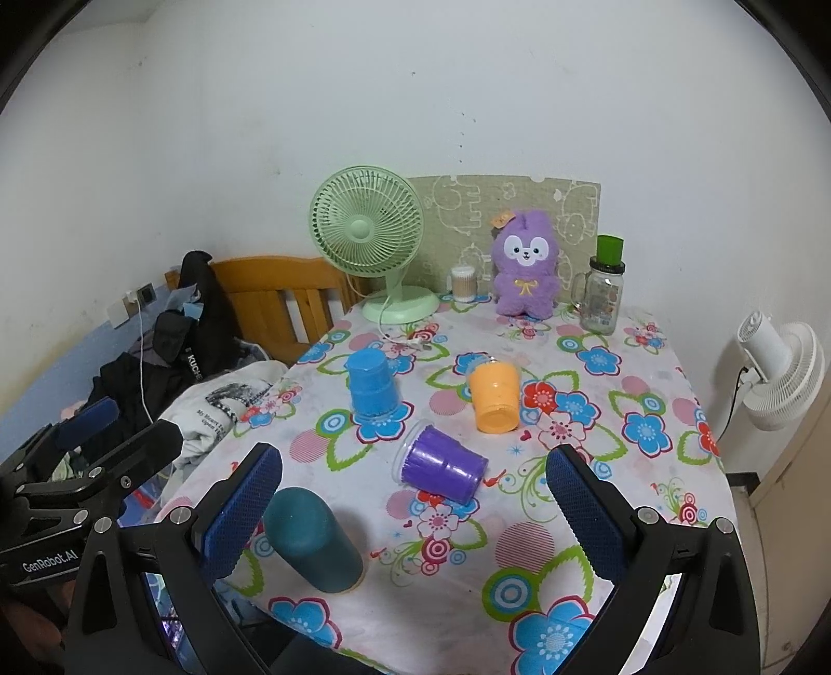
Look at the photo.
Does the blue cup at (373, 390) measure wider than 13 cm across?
no
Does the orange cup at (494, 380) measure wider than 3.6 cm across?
yes
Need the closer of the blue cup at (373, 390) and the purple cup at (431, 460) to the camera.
the purple cup
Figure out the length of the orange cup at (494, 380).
9.4 cm
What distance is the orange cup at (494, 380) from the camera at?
38.3 cm
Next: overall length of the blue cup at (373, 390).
9.3 cm
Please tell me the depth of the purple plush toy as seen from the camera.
58.7 cm
